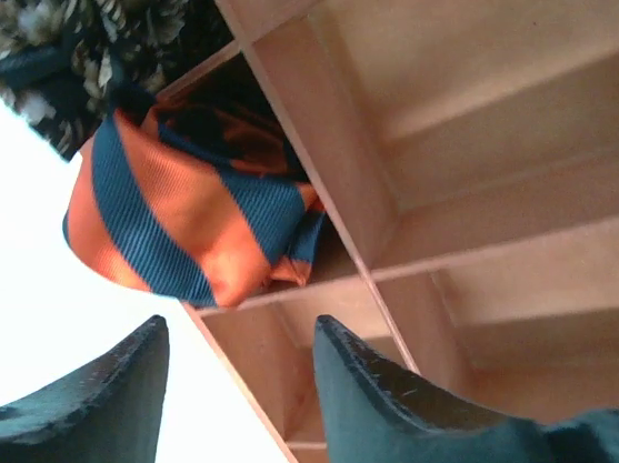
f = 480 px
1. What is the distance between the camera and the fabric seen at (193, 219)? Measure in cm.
around 14.4 cm
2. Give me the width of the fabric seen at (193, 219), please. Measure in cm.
around 7.9 cm
